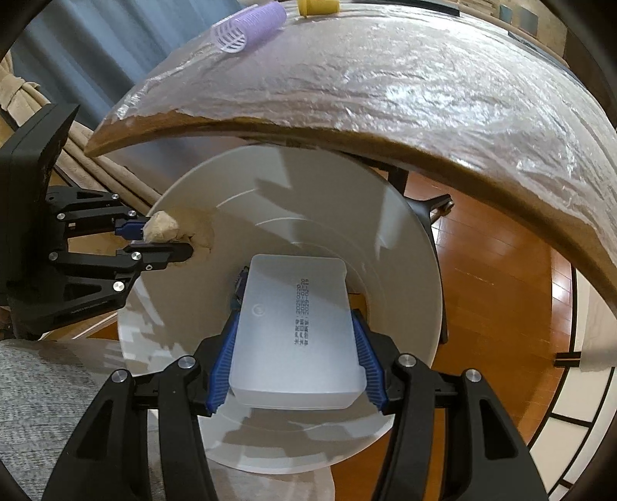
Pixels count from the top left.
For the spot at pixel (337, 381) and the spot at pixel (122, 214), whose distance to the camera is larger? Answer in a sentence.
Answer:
Given the spot at pixel (337, 381) and the spot at pixel (122, 214), the farther one from the lens is the spot at pixel (122, 214).
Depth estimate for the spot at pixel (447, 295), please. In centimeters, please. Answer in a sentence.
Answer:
From where the picture was taken, the spot at pixel (447, 295) is about 78.6 cm away.
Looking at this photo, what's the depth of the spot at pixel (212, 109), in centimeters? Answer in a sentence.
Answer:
Relative to the camera, the spot at pixel (212, 109) sits at a depth of 11.8 cm.
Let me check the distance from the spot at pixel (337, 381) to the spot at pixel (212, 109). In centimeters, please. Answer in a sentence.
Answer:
Measured point to point, the spot at pixel (337, 381) and the spot at pixel (212, 109) are 15.8 cm apart.
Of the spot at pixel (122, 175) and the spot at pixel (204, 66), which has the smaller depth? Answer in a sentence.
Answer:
Between the spot at pixel (122, 175) and the spot at pixel (204, 66), the lens is nearest to the spot at pixel (204, 66).
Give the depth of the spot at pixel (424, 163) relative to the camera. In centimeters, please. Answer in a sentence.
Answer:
The image puts the spot at pixel (424, 163) at a depth of 7.9 cm.
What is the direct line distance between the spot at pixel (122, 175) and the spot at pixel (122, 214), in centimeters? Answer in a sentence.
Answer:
The real-world distance between the spot at pixel (122, 175) and the spot at pixel (122, 214) is approximately 80.7 cm.
